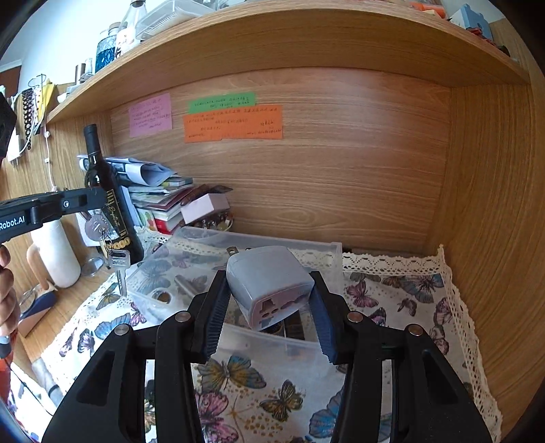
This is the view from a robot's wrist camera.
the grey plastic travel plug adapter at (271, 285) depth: 9 cm.
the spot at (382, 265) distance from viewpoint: 32 cm.
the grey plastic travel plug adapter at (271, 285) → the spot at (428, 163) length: 38 cm.
